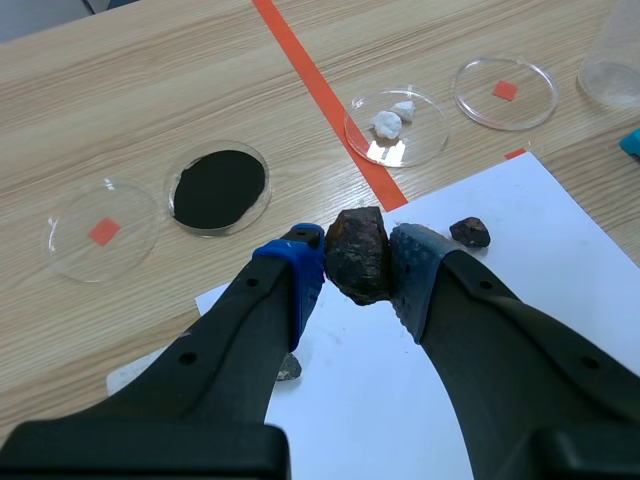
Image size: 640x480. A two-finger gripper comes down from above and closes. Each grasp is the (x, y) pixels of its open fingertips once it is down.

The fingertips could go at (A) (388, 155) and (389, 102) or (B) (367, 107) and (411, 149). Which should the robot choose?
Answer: B

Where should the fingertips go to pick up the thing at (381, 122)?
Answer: [[358, 127], [412, 133]]

